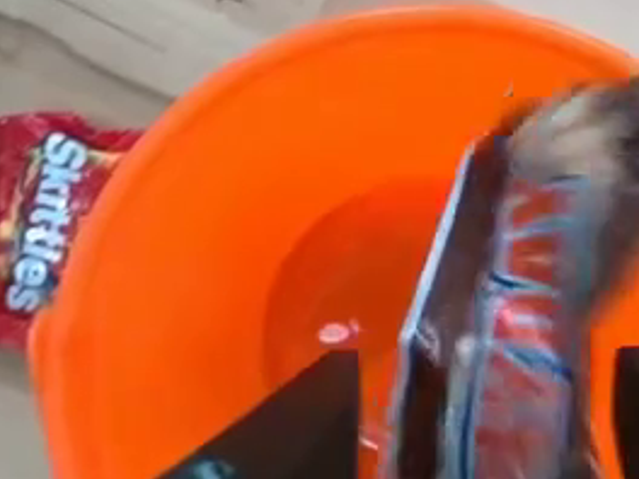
(1) Estimate depth: the spot at (453, 465). Measure in inches. A rough figure will do.
Solution: Approx. 4 in.
(2) For the dark brown-red bar at (509, 337) and the spot at (199, 199), whose distance to the camera is larger?
Solution: The spot at (199, 199).
(3) Which of these is closer to the viewer: the orange bucket at (146, 310) or the spot at (141, 44)?
Solution: The orange bucket at (146, 310).
(4) Report the point-to-point distance between the spot at (141, 10) and the orange bucket at (146, 310). Measure in inches. A rough figure will do.
Solution: Approx. 6 in.
